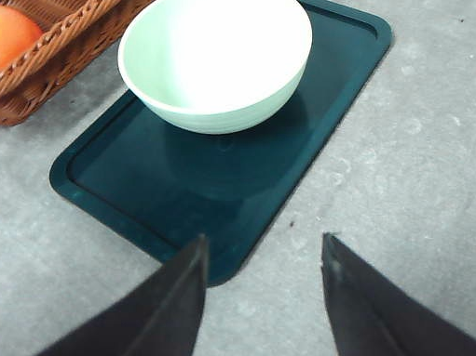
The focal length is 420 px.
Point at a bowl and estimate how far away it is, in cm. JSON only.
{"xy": [214, 53], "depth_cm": 34.6}
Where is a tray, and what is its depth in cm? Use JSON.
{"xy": [165, 185], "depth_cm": 29.8}
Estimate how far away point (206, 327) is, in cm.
24.6
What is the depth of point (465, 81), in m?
0.33
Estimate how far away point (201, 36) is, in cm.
34.1
